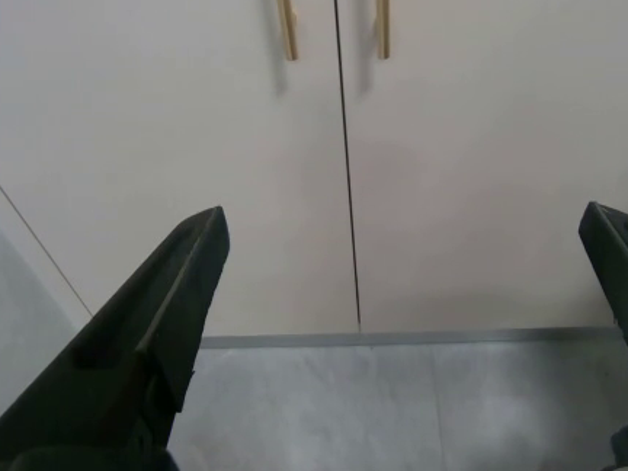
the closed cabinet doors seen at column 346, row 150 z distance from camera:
0.507 m
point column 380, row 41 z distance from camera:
0.396 m
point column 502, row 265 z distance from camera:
0.611 m
